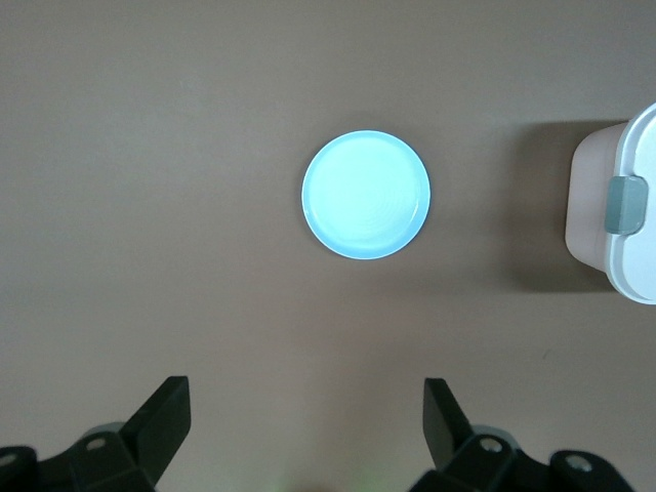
**Question:** Point to the box.
**Answer:** <619, 216>

**Question:** Find the light blue plate. Give the pixel, then the depth in mm.
**Answer:** <367, 195>, 588 mm

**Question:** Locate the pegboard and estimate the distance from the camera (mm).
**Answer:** This photo doesn't show any pegboard.

